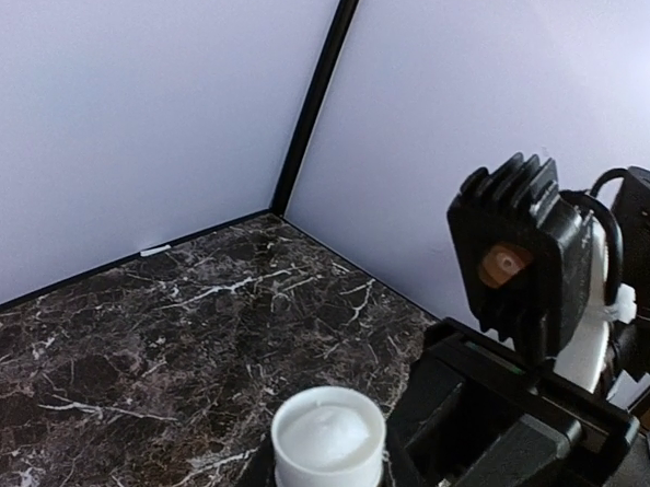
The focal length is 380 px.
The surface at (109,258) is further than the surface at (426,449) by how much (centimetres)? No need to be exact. The surface at (109,258) is farther by 46 cm.
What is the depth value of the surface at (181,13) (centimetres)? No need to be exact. Depth: 45 cm.
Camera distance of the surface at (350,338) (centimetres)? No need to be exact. Depth: 61 cm.
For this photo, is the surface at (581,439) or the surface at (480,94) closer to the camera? The surface at (581,439), I think.
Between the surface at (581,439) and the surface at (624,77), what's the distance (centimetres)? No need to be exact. About 70 cm.
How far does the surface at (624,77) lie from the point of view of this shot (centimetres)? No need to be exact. That's 48 cm.
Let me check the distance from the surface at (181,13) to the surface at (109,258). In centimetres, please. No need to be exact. My estimate is 42 cm.
